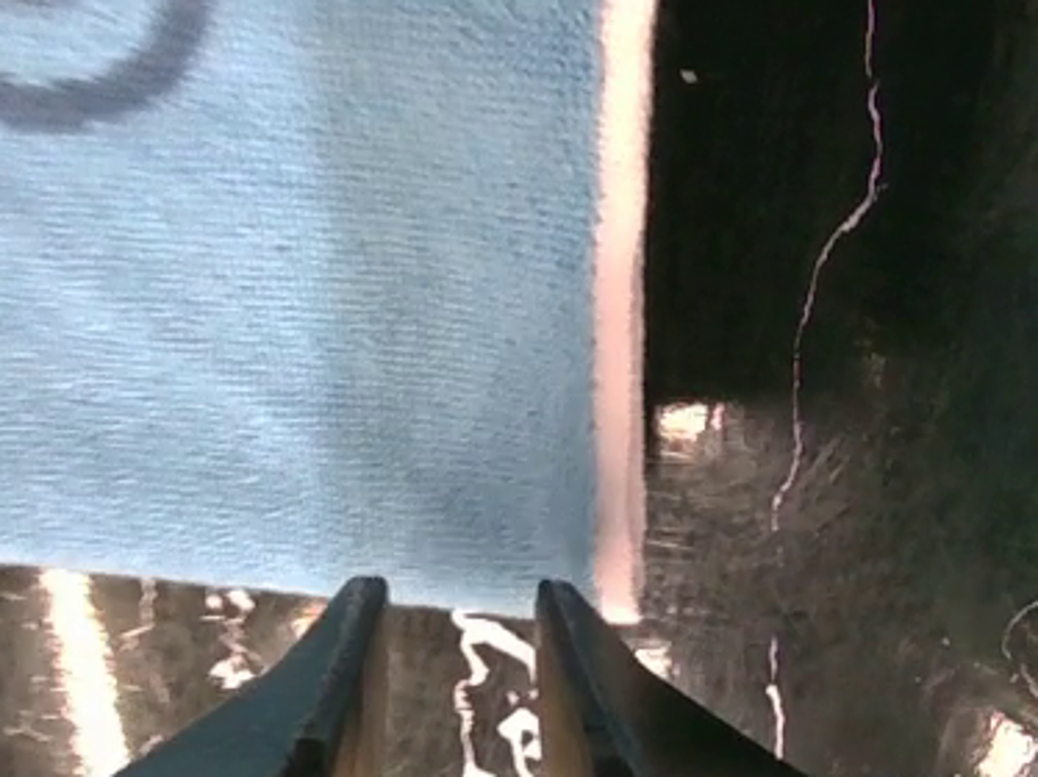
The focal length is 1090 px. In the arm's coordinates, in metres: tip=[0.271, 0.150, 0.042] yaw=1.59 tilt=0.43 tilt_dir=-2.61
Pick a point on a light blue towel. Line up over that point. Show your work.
Light blue towel: at (87, 176)
Spot straight below the gripper: (494, 516)
Error right in the image ≈ -0.056 m
Error up in the image ≈ 0.052 m
Image right, in the arm's axes = (cos(yaw), sin(yaw)) = (cos(1.59), sin(1.59)) = (-0.019, 1.000)
Image up, in the arm's axes = (-sin(yaw), cos(yaw)) = (-1.000, -0.019)
Move = error right * image right + error up * image up = -0.056 * (-0.019, 1.000) + 0.052 * (-1.000, -0.019) = (-0.051, -0.057) m
Goal = tip + move = (0.271, 0.150) + (-0.051, -0.057) = (0.220, 0.093) m
Distance to move = sqrt((-0.051)^2 + (-0.057)^2) = 0.076 m
Lined up before the move (within 0.02 m)? 0.076 >= 0.02, so no
